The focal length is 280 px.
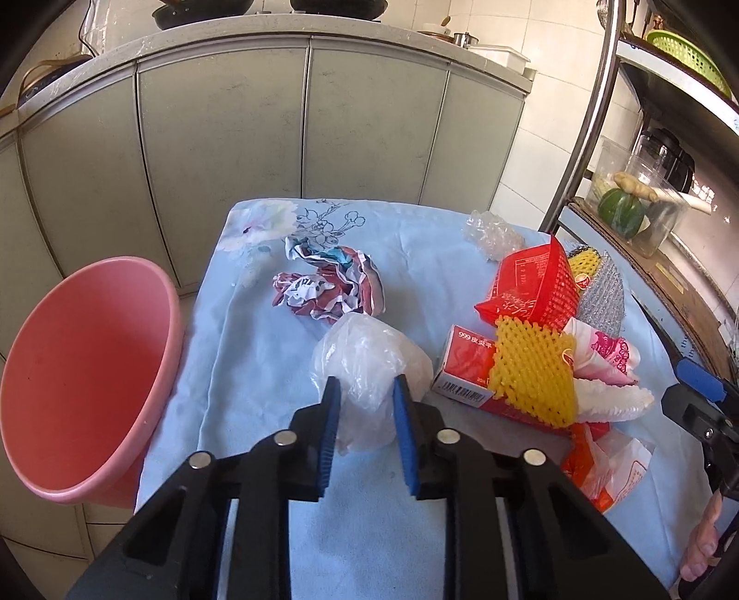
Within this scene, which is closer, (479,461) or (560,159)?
(479,461)

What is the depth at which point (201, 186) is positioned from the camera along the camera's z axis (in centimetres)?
55.8

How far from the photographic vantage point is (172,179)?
50.4cm

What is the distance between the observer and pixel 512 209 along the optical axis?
958mm

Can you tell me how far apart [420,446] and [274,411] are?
0.10 meters

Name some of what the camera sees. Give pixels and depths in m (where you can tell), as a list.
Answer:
- pink bucket (83, 393)
- blue-clothed table (354, 538): 0.104 m
- red box (467, 365): 0.154 m
- red wrapper (531, 286): 0.184 m
- crumpled white plastic bag (370, 351): 0.121 m

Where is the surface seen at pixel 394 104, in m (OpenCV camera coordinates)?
(0.070, -0.551, 0.600)

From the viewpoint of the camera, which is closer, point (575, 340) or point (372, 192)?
point (575, 340)

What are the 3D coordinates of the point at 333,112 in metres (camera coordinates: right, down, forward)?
(-0.083, -0.490, 0.566)

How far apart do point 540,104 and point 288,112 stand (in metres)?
0.84

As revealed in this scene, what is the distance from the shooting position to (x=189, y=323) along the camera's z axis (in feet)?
0.56

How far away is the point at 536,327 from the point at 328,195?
2.311ft

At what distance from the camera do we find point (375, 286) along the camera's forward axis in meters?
0.16

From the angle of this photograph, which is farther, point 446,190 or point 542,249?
point 446,190

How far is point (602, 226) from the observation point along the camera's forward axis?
0.36 meters

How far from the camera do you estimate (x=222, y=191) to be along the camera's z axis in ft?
1.95

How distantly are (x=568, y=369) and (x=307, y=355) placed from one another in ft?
0.53

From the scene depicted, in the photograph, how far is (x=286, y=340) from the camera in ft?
0.58
